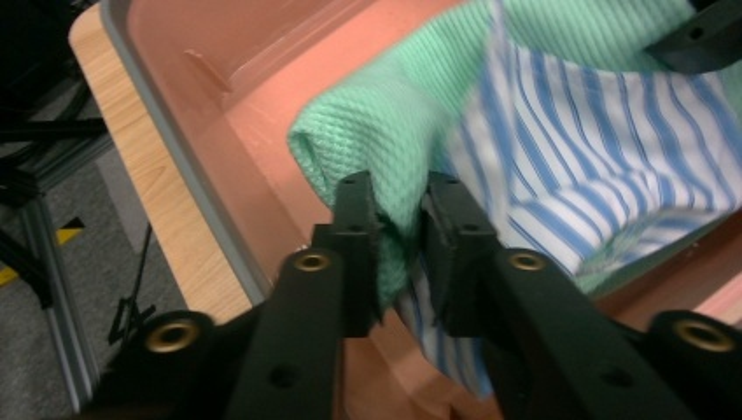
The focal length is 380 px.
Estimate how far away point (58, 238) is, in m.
1.087
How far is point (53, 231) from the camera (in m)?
1.097
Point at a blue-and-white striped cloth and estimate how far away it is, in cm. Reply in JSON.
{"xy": [595, 153], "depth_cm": 10.9}
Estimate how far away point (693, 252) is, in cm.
16.6
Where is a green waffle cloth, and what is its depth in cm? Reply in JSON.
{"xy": [371, 126], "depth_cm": 10.6}
